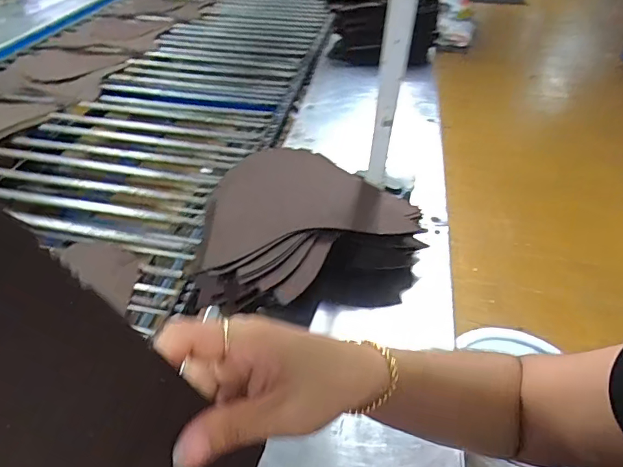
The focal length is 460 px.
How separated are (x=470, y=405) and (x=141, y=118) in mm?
894

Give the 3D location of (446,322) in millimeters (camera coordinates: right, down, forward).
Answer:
(222, 147, 786)

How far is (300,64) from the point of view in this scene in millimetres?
1221

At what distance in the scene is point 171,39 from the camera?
138.5 cm

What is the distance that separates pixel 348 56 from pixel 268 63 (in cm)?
21.0

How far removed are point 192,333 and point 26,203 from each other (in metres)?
0.706

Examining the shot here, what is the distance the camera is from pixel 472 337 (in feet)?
3.427

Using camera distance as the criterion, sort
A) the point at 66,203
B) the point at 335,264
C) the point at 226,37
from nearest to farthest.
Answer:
the point at 335,264
the point at 66,203
the point at 226,37

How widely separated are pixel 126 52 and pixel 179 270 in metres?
0.909

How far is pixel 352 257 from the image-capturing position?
22.78 inches

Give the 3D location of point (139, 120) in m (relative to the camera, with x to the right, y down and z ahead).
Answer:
(-0.373, -0.245, 0.984)

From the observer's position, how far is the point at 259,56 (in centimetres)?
123.2

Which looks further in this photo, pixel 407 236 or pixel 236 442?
pixel 407 236

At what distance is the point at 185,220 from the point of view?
2.397 feet

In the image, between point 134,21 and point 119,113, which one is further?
point 134,21

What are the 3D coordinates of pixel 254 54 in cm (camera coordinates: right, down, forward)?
(-15.6, -48.5, 125.0)

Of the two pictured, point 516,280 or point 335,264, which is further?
point 516,280

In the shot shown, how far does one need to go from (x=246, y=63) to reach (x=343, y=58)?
25.7cm

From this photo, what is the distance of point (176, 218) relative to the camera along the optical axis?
0.730 meters

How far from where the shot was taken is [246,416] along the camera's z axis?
0.714 ft

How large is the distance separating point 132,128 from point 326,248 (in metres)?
0.607

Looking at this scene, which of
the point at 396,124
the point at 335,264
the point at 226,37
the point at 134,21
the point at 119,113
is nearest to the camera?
the point at 335,264

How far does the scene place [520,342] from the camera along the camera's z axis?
1056mm
